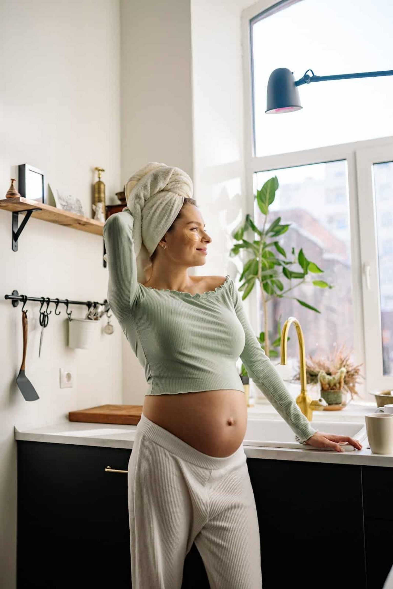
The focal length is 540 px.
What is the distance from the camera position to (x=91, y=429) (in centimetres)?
197

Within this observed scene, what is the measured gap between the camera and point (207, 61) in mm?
2592

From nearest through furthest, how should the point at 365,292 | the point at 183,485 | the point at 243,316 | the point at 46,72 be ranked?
1. the point at 183,485
2. the point at 243,316
3. the point at 46,72
4. the point at 365,292

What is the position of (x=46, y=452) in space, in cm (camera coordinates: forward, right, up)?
(191, -53, -56)

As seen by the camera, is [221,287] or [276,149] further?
[276,149]

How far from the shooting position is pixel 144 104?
8.40ft

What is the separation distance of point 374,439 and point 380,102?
1.81m

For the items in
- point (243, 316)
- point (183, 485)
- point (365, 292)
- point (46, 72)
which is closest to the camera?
point (183, 485)

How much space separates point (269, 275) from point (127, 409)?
3.29 ft

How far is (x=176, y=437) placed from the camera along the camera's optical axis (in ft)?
4.61

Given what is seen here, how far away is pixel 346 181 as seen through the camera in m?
2.69

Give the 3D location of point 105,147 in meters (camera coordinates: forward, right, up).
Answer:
(2.50, -0.42, 0.68)

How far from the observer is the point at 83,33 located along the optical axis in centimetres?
239

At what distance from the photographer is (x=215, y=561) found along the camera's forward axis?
1379mm

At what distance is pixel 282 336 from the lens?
6.46 feet

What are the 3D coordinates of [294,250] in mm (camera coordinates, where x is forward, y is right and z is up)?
(2764, 499, 222)

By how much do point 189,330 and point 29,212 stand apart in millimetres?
819

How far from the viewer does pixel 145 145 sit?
2.54 m

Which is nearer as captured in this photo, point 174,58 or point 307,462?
point 307,462

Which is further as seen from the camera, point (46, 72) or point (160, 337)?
point (46, 72)

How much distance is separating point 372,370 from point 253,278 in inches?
28.1

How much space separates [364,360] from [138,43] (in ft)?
6.08

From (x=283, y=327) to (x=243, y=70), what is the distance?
1676 mm
